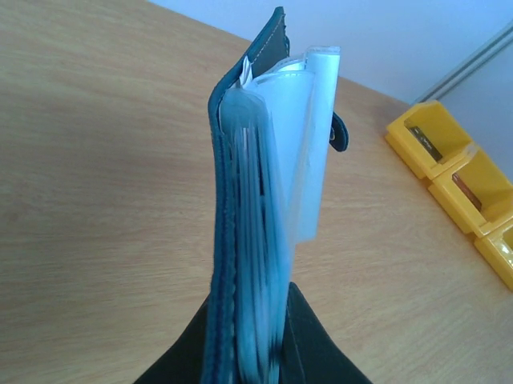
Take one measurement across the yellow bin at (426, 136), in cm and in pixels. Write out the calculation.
Actual span ~ 12.0 cm
Opposite edges: (406, 112), (451, 166)
Apparent span = sqrt((451 - 406)**2 + (166 - 112)**2) = 70 px
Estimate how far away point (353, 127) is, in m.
0.543
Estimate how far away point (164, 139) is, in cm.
29.9
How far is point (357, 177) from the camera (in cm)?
45.7
